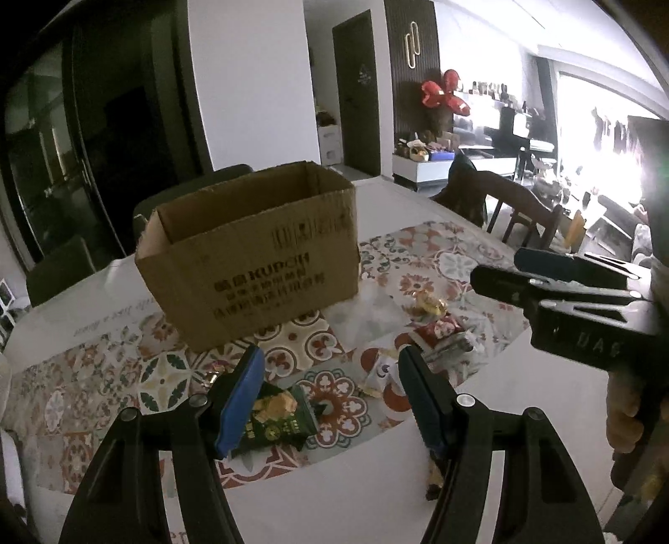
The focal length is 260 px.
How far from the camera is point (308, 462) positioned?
0.186 metres

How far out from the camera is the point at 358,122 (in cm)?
269.1

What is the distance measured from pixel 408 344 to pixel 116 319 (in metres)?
0.482

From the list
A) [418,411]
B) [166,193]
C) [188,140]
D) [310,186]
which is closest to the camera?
[418,411]

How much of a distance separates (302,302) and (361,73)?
3135 mm

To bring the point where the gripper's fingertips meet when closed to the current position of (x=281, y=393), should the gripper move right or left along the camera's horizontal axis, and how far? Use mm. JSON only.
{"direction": "left", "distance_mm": 46}

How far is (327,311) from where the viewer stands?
32.3 cm

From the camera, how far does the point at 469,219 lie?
26.23 inches

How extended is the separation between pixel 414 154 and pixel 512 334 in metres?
2.193

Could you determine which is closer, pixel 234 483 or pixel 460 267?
pixel 234 483

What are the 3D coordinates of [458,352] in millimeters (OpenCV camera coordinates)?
(134, 72, 242)

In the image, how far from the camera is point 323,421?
217mm

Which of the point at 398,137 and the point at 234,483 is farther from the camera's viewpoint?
the point at 398,137

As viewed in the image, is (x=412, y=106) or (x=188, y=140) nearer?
(x=188, y=140)

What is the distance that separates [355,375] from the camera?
25.3 cm

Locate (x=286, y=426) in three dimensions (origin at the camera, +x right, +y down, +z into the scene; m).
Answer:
(-0.039, 0.123, 0.196)

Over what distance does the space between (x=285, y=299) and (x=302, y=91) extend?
1301mm

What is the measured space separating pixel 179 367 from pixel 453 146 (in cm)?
286.8

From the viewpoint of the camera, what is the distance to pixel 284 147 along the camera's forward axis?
1230 millimetres

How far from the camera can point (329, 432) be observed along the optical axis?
207 millimetres

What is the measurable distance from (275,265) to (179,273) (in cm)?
9.6

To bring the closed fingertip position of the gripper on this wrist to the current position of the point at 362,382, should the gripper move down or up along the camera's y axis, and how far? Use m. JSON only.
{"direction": "down", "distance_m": 0.062}

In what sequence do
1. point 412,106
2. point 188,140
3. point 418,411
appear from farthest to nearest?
point 412,106, point 188,140, point 418,411

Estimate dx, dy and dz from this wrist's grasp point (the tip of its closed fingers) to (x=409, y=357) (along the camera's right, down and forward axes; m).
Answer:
(0.034, -0.004, -0.027)

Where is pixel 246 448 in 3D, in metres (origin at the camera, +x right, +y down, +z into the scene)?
(-0.079, 0.153, 0.195)

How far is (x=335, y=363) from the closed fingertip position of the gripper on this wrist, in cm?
14.5

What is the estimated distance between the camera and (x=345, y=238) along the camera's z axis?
27.0 centimetres
